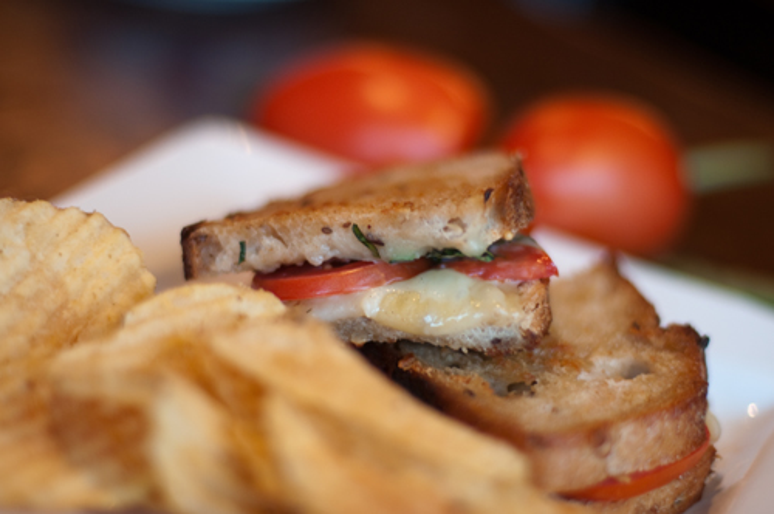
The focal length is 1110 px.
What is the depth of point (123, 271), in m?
0.23
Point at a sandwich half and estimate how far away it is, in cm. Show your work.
Pixel: (398, 254)
Edge pixels: (181, 242), (553, 267)
Apparent size = √((553 − 181)² + (267 − 242)²) = 373 px
Real size ≈ 8.7 cm
Distance = focal length × real size / apparent size = 1110 × 8.7 / 373 = 25.9 cm
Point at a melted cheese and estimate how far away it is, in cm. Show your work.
Pixel: (424, 304)
Edge pixels: (291, 307), (520, 301)
Apparent size = √((520 − 291)² + (307 − 301)²) = 229 px
Real size ≈ 5.3 cm
Distance = focal length × real size / apparent size = 1110 × 5.3 / 229 = 25.7 cm
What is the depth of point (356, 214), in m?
0.26
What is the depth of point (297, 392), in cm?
18.5
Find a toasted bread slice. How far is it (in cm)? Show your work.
Pixel: (376, 212)
Edge pixels: (184, 253), (528, 191)
Apparent size = √((528 − 184)² + (253 − 191)²) = 350 px
Real size ≈ 8.2 cm
Distance = focal length × real size / apparent size = 1110 × 8.2 / 350 = 26.0 cm
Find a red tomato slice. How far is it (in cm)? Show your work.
Pixel: (335, 277)
Edge pixels: (253, 287), (431, 265)
Apparent size = √((431 − 253)² + (287 − 265)²) = 179 px
Real size ≈ 4.2 cm
Distance = focal length × real size / apparent size = 1110 × 4.2 / 179 = 26.0 cm
